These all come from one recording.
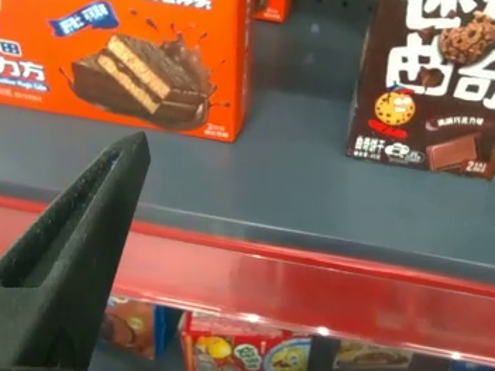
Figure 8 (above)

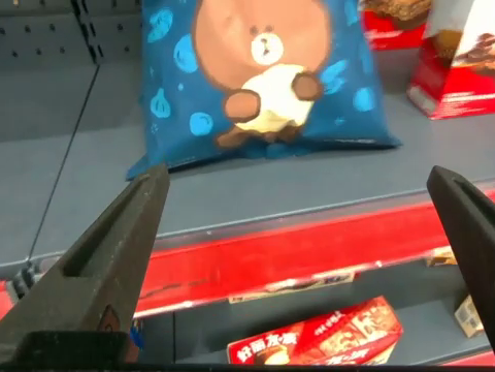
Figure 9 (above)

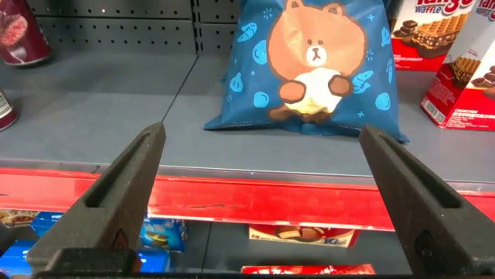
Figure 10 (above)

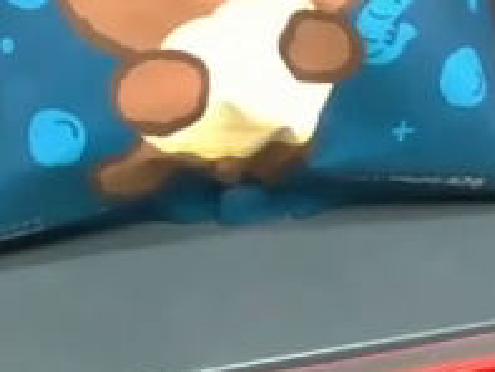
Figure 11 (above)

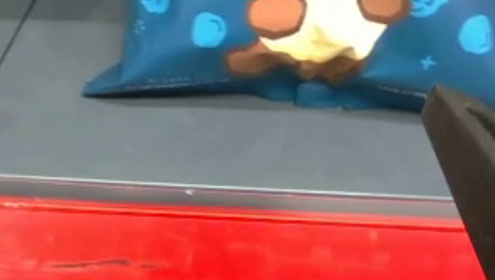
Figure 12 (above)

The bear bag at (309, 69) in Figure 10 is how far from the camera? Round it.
9 inches from the camera.
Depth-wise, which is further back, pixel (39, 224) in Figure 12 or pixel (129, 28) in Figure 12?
Farther: pixel (129, 28) in Figure 12
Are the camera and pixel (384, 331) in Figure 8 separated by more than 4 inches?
Yes
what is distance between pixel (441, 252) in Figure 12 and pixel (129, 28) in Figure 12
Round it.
That's roughly 7 inches.
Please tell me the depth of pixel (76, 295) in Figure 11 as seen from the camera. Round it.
Maybe 9 inches.
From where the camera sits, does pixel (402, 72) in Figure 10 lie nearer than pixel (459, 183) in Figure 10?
No
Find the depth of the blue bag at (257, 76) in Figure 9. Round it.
Roughly 9 inches from the viewpoint.
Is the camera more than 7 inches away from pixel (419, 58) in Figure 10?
Yes
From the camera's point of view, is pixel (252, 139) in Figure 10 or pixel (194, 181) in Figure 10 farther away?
Pixel (252, 139) in Figure 10 lies farther out.
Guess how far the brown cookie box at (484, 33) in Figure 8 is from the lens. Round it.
About 8 inches.
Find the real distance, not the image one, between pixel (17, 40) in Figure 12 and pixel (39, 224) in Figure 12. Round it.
5 inches or so.
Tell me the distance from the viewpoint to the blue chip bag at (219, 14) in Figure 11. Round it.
9 inches.
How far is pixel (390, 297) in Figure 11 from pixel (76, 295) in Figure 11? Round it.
About 4 inches.
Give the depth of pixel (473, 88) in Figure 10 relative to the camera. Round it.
10 inches, roughly.
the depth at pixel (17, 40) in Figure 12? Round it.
It's about 12 inches away.
